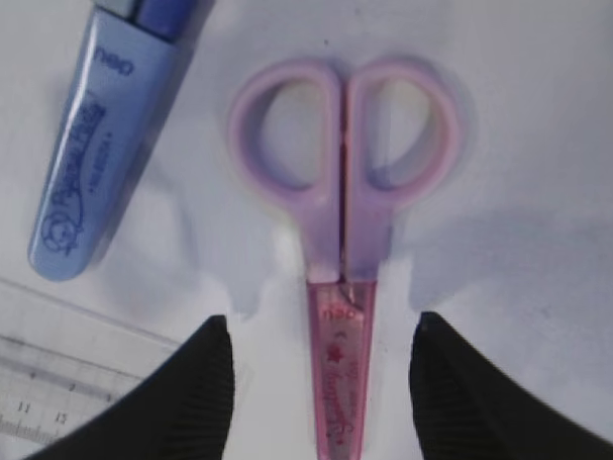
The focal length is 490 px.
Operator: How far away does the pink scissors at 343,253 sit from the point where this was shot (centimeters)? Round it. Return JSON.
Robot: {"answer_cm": 13}
